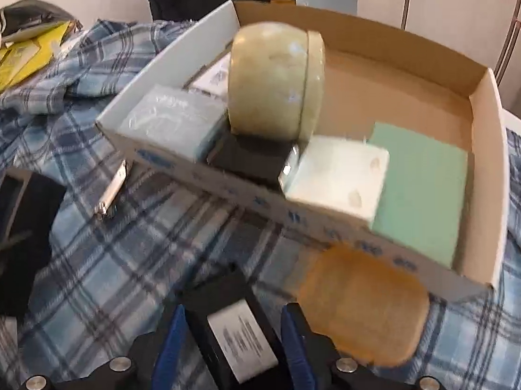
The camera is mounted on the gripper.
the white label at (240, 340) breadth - 0.7 inches
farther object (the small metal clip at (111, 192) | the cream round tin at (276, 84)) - the small metal clip
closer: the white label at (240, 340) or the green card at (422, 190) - the white label
